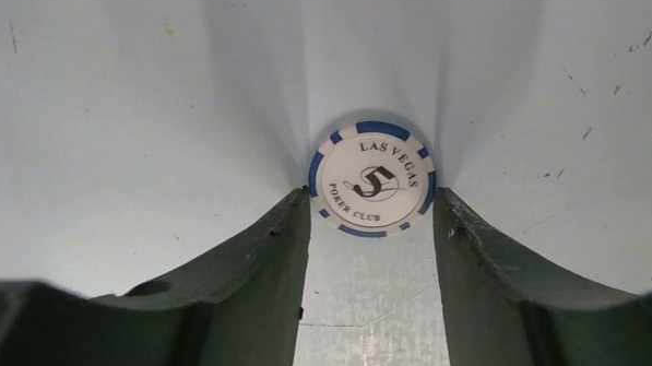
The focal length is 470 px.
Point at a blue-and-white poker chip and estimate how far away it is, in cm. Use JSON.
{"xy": [372, 170], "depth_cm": 14.5}
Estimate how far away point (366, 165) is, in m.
0.145
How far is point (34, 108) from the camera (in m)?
0.140
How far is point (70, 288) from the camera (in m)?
0.166
